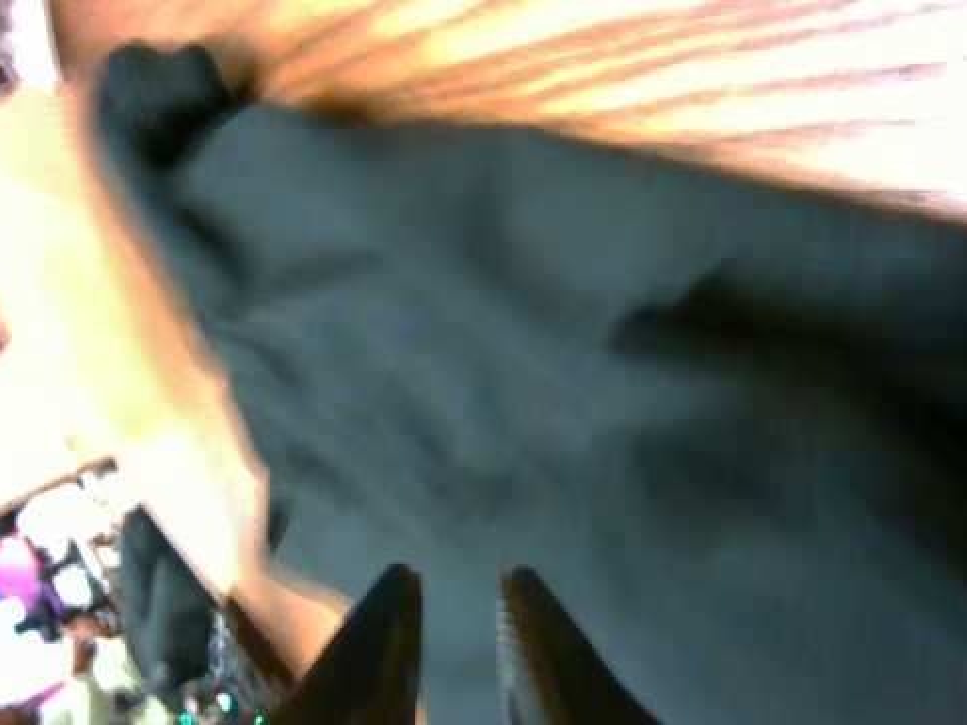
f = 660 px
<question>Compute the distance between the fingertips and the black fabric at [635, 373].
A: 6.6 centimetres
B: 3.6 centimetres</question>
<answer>A</answer>
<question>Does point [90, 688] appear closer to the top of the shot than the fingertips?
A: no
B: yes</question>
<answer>A</answer>
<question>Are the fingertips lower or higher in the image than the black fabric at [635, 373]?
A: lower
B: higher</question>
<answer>A</answer>
